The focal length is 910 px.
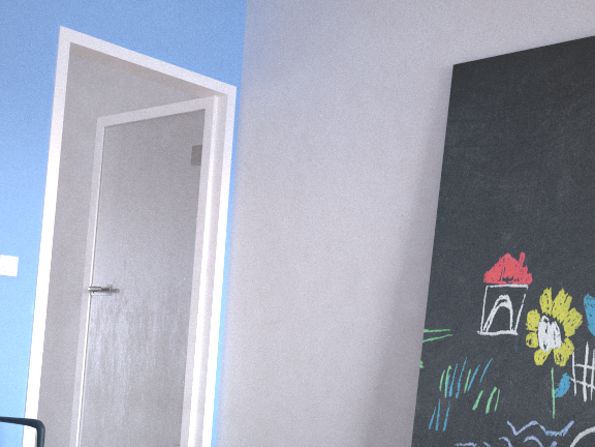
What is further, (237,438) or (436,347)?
(237,438)

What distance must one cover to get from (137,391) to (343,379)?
50.2 inches

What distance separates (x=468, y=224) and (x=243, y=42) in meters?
1.76

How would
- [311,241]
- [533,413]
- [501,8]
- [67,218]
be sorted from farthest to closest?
[67,218] > [311,241] > [501,8] > [533,413]

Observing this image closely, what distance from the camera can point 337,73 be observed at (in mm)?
4227

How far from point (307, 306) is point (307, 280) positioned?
4.6 inches

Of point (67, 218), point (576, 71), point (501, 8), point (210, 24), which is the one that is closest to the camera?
point (576, 71)

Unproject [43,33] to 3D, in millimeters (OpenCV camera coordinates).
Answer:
(-1064, -794, 3839)

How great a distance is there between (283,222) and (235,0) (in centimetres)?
120

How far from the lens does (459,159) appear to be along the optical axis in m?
3.62

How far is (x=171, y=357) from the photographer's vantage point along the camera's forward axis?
454 centimetres

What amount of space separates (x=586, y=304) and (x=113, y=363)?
104 inches

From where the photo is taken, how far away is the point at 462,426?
10.8 feet

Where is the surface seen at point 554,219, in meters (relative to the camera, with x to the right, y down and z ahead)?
(0.90, -0.01, 3.27)

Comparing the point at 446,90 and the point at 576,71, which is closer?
the point at 576,71

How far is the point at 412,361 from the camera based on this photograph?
12.1 ft

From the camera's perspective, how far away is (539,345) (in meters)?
3.19

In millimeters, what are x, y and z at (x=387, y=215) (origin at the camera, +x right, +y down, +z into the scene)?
(381, -31, 3905)

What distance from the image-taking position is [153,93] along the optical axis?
517cm

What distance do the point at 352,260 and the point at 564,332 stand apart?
43.6 inches

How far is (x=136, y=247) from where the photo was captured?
4.84 metres

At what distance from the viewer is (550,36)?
351cm

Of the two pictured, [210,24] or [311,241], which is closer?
[311,241]
